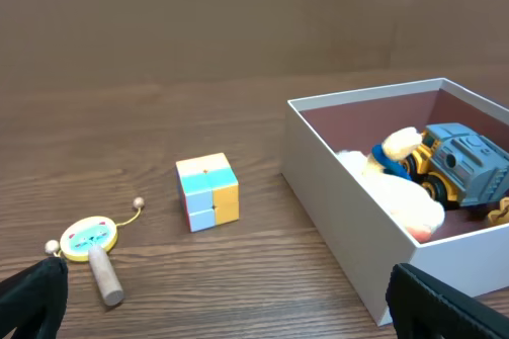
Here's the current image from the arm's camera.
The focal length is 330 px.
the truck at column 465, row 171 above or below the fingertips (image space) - Above
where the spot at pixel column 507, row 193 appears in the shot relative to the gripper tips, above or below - Above
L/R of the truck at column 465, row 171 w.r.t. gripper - Right
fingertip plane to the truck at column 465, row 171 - 18.1 cm
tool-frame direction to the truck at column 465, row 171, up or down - Down
